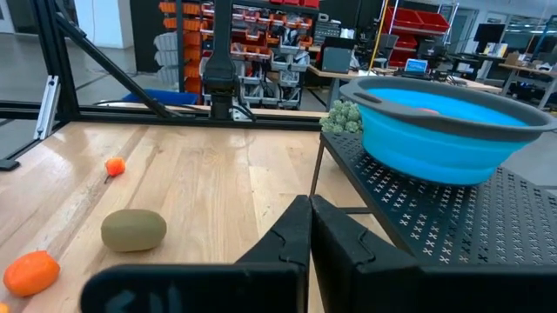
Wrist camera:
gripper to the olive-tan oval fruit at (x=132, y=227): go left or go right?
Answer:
left
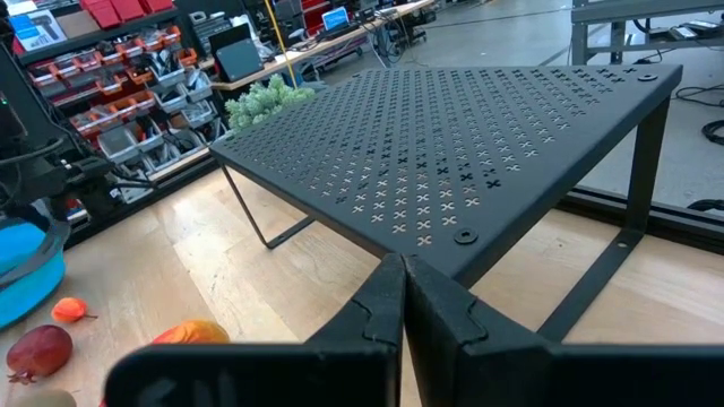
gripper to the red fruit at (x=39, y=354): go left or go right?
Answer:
left
